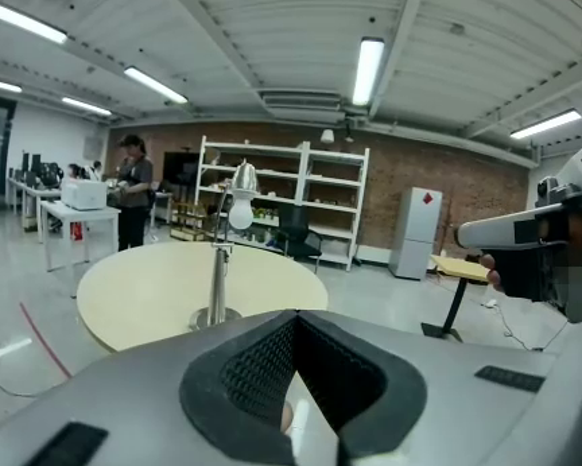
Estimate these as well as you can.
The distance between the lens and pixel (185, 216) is 359.8 centimeters.
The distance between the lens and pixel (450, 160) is 309.4 centimeters.
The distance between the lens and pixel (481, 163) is 295.6 centimeters.
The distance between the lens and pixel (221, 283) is 47.2 centimeters.
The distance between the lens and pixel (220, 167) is 339.4 centimeters.
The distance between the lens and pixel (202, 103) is 358.7 centimeters.
